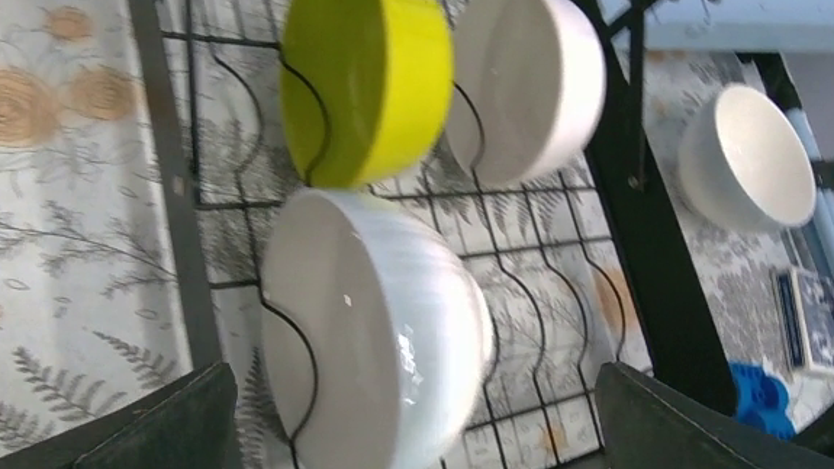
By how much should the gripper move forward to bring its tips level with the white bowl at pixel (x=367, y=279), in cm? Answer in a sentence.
Along the gripper's pointing direction, the white bowl at pixel (x=367, y=279) lies ahead of the fingertips by 5.0 cm.
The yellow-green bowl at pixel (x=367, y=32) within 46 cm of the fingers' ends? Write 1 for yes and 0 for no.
1
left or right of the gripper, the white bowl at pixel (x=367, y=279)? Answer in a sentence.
The white bowl at pixel (x=367, y=279) lies to the gripper's left.
